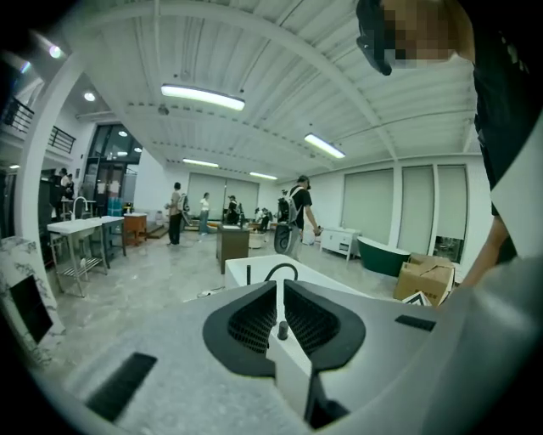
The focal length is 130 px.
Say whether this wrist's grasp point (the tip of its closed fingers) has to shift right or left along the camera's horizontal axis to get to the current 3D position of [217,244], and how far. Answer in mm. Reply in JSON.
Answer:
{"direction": "left", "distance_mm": 1157}

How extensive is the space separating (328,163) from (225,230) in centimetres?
357.2

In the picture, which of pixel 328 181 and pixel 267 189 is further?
pixel 267 189

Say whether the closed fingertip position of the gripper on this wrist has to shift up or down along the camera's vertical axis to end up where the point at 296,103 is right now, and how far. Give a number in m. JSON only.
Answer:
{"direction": "up", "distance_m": 1.917}

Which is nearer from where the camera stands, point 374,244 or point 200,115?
point 200,115

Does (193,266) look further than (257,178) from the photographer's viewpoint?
No

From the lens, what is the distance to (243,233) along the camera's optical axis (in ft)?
6.860

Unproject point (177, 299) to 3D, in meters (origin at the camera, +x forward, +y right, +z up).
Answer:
(1.143, -1.154, -0.965)

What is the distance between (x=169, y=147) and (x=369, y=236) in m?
6.630

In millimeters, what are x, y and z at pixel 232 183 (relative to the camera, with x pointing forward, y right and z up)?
(5824, -2031, 1662)

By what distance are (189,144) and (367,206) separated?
5473mm

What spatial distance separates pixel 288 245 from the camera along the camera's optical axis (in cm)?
177.0

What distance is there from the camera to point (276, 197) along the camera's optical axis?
20.933 ft

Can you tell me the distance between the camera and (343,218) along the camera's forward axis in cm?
383.3

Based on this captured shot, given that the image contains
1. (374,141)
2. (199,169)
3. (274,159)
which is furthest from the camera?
(199,169)

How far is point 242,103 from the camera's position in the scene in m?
1.385

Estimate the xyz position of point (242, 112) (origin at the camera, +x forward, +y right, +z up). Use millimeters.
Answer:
(1948, -618, 1960)

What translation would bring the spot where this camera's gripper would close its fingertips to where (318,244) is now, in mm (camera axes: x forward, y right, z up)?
(4251, 1519, -883)

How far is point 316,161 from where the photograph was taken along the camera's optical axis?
3436mm

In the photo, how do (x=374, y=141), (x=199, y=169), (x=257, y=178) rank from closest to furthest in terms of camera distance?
(x=374, y=141) → (x=199, y=169) → (x=257, y=178)

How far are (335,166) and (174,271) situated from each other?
487.9 cm

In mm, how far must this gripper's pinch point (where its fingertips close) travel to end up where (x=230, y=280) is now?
1187

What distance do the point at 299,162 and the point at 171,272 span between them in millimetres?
4562

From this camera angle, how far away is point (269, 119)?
2.138 metres

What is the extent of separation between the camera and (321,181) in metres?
4.515

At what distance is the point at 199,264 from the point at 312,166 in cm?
457.0

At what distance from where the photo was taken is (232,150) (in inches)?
142.47
